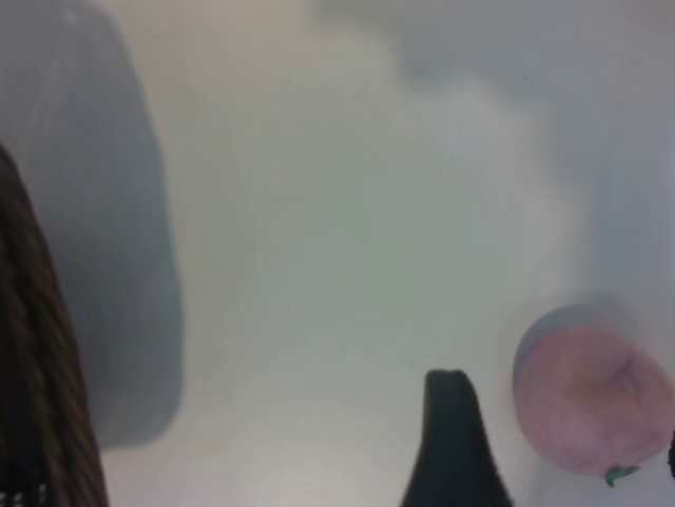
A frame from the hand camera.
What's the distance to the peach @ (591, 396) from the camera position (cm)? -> 29.6 centimeters from the camera.
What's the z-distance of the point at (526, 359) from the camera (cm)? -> The depth is 30.4 centimeters.
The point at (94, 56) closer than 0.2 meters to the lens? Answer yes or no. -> no
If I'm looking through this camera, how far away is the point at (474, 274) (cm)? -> Depth: 30.7 centimeters.
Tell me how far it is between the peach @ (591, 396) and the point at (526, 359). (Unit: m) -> About 0.037 meters, straight-line.
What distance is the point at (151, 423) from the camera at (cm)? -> I'd estimate 30.6 centimeters.
